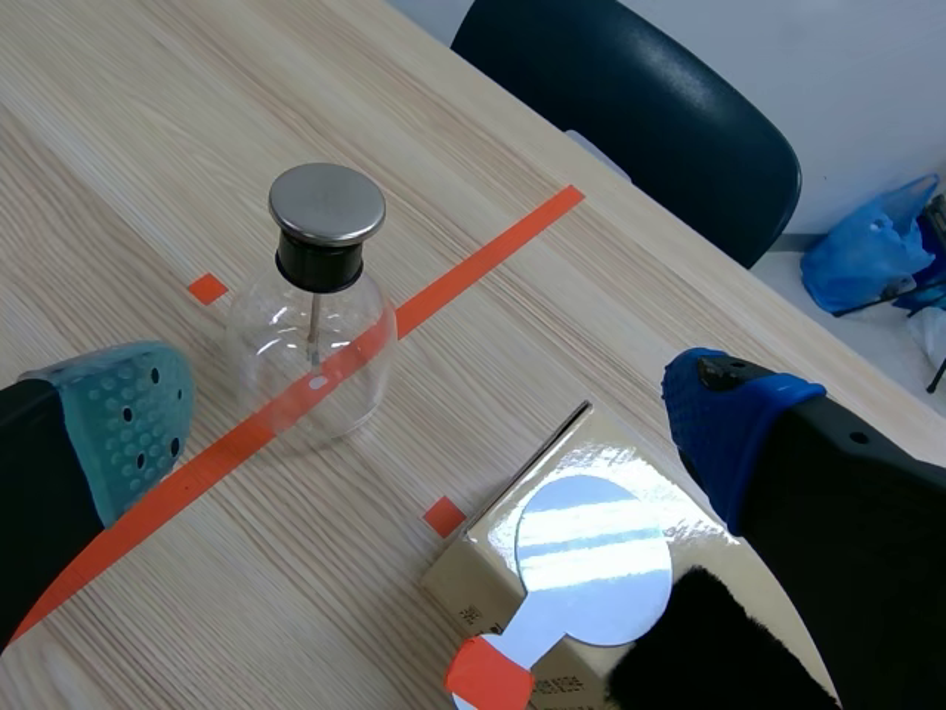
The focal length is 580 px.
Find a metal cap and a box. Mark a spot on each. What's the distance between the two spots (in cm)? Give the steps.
Metal cap: pixel (322, 203), depth ≈ 25.4 cm
Box: pixel (475, 583), depth ≈ 25.8 cm
Offset in the image plane ≈ 18.2 cm
Depth offset = 25.8 - 25.4 = 0.4 cm
Distance = √(offset in the image plane² + depth offset²) = √(18.2² + 0.4²) = 18.2 cm
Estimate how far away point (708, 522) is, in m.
0.275
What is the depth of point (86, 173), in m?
0.419
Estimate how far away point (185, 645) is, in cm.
28.2
